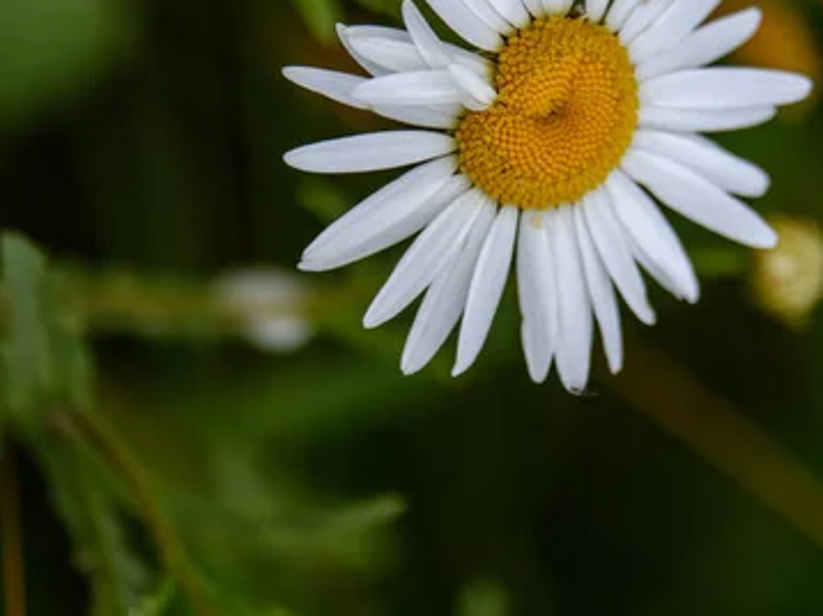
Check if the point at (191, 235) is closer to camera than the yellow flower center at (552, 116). No
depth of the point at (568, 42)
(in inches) 7.8
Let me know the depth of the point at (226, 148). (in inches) 12.8
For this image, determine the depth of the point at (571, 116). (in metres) 0.199
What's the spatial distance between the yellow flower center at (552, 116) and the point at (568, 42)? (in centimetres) 0.7
